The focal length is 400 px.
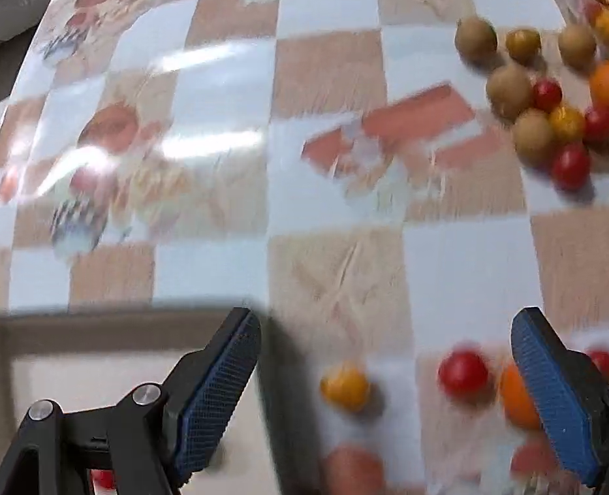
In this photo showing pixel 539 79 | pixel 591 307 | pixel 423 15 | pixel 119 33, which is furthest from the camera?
pixel 119 33

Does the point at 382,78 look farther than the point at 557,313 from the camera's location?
Yes

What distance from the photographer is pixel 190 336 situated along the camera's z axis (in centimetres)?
19.2

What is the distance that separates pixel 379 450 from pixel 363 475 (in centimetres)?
1.5

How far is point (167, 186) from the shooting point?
0.217 m

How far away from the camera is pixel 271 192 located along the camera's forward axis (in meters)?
0.204

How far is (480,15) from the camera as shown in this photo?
0.683 ft

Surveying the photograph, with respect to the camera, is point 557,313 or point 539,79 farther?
point 539,79

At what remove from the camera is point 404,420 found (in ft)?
0.553

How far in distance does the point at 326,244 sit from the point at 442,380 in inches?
3.26

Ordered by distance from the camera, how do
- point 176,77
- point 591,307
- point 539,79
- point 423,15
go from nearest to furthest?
point 591,307 < point 539,79 < point 423,15 < point 176,77

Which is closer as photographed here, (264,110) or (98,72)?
(264,110)

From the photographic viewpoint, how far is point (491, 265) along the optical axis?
17.6 cm

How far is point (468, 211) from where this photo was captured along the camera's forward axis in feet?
0.603

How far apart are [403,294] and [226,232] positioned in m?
0.093

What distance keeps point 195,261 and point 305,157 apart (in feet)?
0.258

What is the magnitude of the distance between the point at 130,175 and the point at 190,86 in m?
0.066

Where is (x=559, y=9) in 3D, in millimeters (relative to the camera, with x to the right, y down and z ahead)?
(170, -164, 200)

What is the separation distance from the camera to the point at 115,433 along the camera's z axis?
0.235 feet

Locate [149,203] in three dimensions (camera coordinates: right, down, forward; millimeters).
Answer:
(-89, -23, 217)

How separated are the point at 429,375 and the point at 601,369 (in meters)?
0.080

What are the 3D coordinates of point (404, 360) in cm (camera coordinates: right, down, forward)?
(4.4, 5.2, 17.5)

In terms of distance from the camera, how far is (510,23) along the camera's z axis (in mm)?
203
